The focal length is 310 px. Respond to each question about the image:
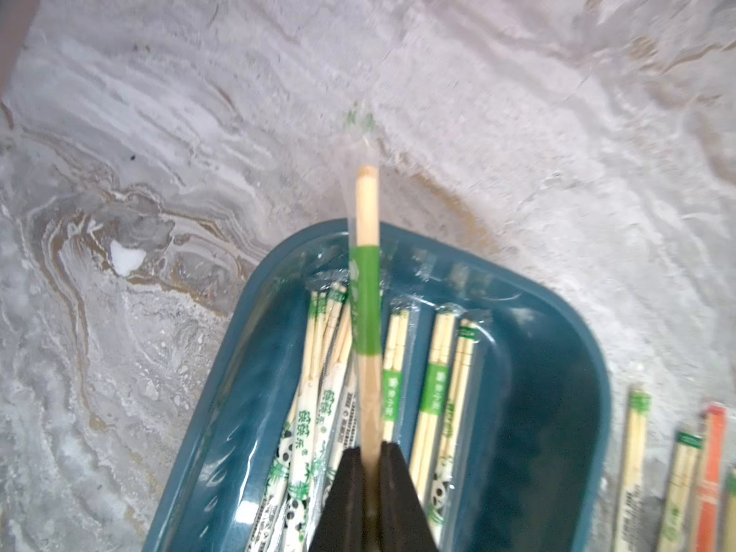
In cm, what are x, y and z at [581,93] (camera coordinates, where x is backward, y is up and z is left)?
(-21.1, 11.6, -14.5)

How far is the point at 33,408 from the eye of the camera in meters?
0.175

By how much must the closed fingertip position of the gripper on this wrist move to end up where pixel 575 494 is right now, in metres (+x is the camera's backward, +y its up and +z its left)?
(-0.032, -0.033, -0.086)

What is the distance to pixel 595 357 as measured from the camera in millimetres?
128

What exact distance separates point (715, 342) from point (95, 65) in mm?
429

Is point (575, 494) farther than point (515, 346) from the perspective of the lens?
No

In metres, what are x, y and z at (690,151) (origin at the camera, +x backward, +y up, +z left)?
(-0.211, 0.080, -0.221)

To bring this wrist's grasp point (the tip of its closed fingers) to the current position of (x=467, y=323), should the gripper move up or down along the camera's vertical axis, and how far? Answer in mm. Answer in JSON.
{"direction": "up", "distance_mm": 25}

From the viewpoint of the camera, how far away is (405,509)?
0.065 m

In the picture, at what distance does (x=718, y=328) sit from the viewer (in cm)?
20.0

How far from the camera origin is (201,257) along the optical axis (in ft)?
0.615

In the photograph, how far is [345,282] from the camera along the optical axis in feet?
0.617

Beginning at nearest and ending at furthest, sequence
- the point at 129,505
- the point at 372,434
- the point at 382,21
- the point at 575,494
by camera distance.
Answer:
the point at 372,434 < the point at 575,494 < the point at 129,505 < the point at 382,21

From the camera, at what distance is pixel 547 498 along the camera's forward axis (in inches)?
5.55

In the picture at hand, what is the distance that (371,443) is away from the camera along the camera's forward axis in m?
0.082

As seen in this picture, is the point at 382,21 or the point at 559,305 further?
the point at 382,21

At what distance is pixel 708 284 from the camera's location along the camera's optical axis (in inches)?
7.98

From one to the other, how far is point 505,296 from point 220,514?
0.185m

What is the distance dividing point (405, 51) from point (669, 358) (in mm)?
254

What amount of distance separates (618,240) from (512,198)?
7.5cm

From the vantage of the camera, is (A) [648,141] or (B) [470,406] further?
(A) [648,141]

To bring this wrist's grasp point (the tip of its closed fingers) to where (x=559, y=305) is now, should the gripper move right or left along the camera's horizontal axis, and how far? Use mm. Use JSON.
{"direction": "right", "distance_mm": 80}

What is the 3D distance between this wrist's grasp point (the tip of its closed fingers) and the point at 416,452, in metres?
0.101

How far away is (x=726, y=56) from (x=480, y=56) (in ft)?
0.585

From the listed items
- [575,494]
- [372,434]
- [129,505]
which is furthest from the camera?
[129,505]

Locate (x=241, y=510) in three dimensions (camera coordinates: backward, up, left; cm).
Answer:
(-17.3, -12.4, 7.1)

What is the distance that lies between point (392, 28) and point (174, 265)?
200 mm
